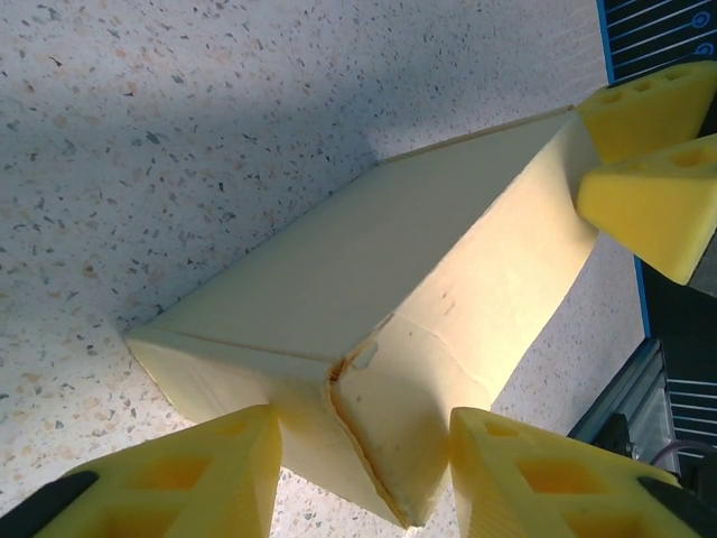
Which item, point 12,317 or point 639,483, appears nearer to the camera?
point 639,483

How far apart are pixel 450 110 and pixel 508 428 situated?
254mm

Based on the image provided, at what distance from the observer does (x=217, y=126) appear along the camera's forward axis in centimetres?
17.3

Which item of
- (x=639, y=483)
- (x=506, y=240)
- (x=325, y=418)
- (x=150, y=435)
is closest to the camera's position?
(x=639, y=483)

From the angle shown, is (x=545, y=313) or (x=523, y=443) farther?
(x=545, y=313)

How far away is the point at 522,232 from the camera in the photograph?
124mm

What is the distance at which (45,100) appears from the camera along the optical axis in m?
0.13

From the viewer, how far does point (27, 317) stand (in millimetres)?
127

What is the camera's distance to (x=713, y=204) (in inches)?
4.47

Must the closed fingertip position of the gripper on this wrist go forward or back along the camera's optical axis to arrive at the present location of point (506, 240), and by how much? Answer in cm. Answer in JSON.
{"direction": "forward", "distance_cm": 2.5}

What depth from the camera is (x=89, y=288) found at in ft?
0.45

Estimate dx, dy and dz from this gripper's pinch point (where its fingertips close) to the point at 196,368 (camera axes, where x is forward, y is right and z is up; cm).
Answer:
(2.0, -4.3, 0.8)

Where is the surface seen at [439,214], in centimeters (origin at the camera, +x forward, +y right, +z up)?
(12.6, 2.3, 1.6)

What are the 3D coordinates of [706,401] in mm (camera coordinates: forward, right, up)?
(590, 476, -182)

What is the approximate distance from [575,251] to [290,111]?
134mm

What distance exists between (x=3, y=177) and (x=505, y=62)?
1.142ft

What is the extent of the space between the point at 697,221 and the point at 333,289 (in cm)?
10.0

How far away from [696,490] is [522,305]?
33.2 centimetres

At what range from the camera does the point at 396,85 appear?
0.830ft

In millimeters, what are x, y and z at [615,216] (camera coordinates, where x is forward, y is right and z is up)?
(135, 80, 16)

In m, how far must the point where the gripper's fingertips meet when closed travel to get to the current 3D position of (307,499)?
0.12

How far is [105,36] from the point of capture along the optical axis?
0.15m

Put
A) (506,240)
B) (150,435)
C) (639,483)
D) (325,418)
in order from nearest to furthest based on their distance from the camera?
(639,483), (325,418), (506,240), (150,435)

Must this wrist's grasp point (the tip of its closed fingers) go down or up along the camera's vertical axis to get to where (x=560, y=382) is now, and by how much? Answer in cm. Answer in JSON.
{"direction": "down", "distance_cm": 6.5}

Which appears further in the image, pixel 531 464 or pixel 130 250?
pixel 130 250

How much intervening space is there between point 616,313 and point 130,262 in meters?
0.52

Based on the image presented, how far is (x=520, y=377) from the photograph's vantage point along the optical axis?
0.33 metres
